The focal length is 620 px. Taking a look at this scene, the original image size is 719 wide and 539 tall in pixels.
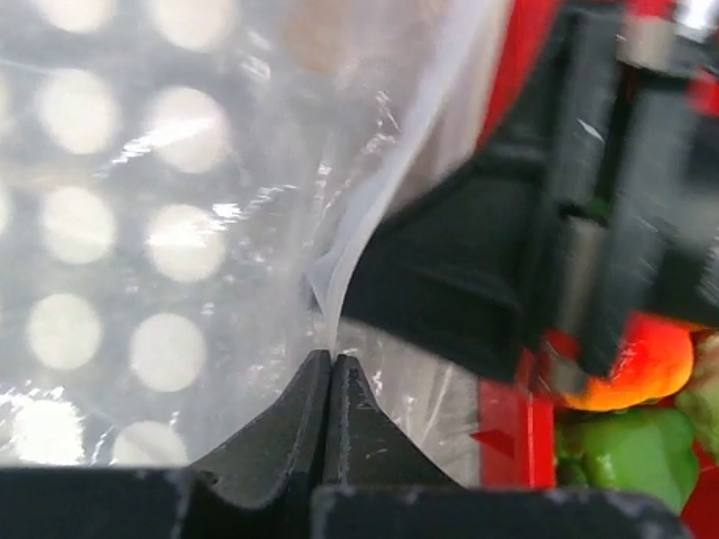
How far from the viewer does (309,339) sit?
31.6 cm

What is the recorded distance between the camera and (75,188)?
27.9cm

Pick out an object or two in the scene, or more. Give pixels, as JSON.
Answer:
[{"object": "white zipper", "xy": [409, 135]}]

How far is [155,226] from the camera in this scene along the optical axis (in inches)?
11.43

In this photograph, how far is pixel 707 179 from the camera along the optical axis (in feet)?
0.461

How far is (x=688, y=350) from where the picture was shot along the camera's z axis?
30.3 cm

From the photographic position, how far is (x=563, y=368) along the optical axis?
150 mm

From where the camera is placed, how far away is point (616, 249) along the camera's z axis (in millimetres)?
138

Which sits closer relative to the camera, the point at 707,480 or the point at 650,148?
the point at 650,148

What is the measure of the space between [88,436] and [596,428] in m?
0.247

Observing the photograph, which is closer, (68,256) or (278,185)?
(68,256)

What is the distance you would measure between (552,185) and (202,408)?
21.4 centimetres

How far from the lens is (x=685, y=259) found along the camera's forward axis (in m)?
0.144

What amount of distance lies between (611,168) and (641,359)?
0.180m

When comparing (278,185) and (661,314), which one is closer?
(661,314)

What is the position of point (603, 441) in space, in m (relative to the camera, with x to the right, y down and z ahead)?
(0.121, 0.085, 0.300)

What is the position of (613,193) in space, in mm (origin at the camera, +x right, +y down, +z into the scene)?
(59, -18, 142)

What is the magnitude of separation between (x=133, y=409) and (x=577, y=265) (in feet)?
0.737
